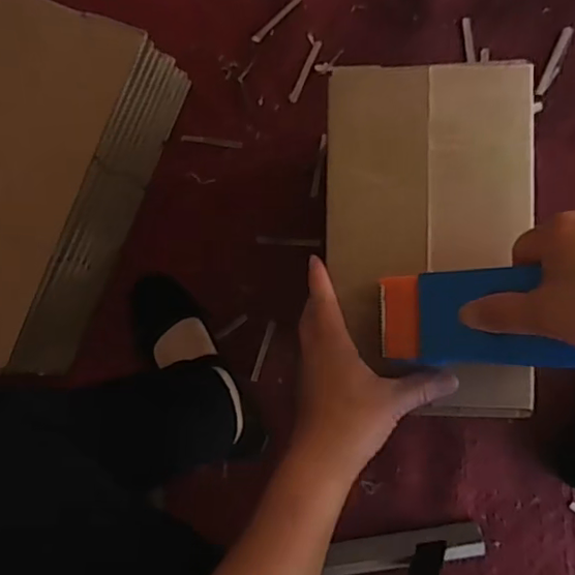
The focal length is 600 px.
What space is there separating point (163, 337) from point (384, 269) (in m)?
0.32

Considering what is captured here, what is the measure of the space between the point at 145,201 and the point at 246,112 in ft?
0.53

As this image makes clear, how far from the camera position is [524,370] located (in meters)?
0.45

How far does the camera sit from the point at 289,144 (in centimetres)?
72.9

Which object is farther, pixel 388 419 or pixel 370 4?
pixel 370 4

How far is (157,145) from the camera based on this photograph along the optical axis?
0.71 metres

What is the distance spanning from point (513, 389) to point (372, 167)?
19.2cm

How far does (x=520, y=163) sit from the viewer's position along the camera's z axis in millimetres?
447

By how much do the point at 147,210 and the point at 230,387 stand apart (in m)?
0.25

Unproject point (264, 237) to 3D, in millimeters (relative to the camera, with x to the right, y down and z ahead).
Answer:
(-30, -61, 732)

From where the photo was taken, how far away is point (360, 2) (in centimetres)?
71.4

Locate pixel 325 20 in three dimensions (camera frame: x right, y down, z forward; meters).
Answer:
(0.042, -0.314, 0.717)

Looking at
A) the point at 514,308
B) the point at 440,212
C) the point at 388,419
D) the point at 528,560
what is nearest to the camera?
the point at 514,308

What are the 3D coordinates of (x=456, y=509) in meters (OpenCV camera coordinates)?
(0.186, 0.246, 0.680)

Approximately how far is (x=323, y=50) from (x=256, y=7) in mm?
96

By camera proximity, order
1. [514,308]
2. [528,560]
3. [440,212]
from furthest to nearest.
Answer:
[528,560] > [440,212] > [514,308]

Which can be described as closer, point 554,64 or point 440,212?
point 440,212

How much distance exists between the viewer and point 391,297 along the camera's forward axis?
1.403 ft

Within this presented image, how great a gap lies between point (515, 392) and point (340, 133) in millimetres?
229

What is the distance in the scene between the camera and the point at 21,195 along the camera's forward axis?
72.2cm

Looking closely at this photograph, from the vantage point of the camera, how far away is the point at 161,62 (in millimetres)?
664

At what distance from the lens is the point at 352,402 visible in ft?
1.31

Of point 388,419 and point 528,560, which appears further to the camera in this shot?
point 528,560
